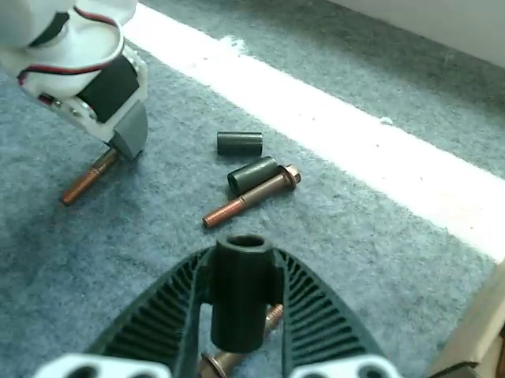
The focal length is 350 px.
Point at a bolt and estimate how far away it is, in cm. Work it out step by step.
Position in the image: (288, 179)
Endpoints: (204, 216), (298, 173)
Apparent size = sqrt((298 - 204)^2 + (216 - 173)^2) = 103 px
Actual size ≈ 7.2 cm
Depth = focal length * actual size / apparent size = 350 * 7.2 / 103 = 24.5 cm
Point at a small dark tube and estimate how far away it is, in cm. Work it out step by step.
Position in the image: (232, 143)
Endpoints: (217, 143), (262, 143)
Apparent size = 262 - 217 = 45 px
Actual size ≈ 3.4 cm
Depth = focal length * actual size / apparent size = 350 * 3.4 / 45 = 26.4 cm
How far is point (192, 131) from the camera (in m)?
0.291
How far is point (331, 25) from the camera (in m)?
0.418
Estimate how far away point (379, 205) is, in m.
0.256
